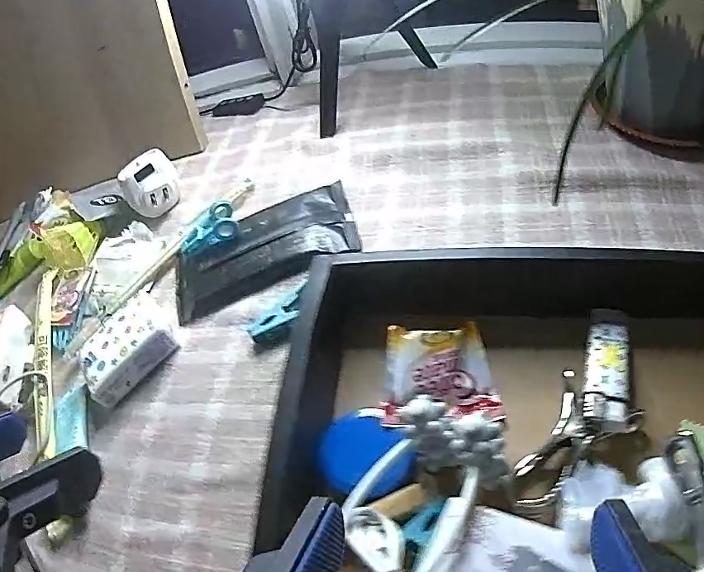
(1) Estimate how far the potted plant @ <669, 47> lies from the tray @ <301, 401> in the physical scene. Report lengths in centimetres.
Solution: Somewhere around 34.4 centimeters.
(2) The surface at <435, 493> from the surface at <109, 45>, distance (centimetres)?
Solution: Just about 52.1 centimeters.
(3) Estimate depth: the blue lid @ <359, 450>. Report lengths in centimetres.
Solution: It's about 24.4 centimeters away.
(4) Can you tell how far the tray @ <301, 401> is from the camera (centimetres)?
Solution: Estimated at 24.4 centimeters.
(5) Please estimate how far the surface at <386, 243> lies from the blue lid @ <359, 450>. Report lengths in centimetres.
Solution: Best guess: 16.0 centimeters.
